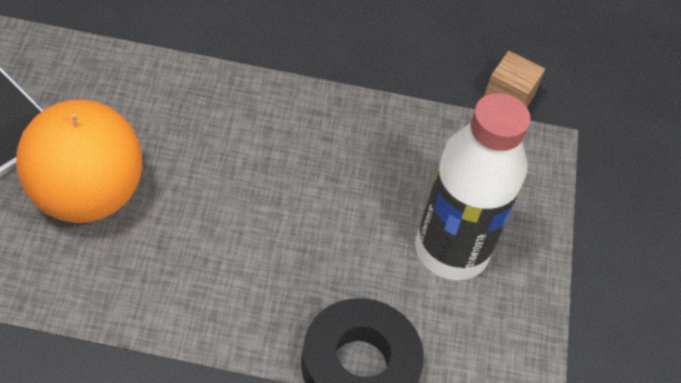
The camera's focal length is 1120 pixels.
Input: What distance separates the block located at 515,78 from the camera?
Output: 77.6 centimeters
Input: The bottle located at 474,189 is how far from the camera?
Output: 63.0 centimeters
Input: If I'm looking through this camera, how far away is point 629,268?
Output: 73.1 centimeters
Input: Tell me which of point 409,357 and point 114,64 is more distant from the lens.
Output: point 114,64
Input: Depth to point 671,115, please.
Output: 81.1 centimeters
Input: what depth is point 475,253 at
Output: 68.4 centimeters
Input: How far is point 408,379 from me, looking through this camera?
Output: 64.4 centimeters
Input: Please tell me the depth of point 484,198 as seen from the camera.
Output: 63.4 centimeters
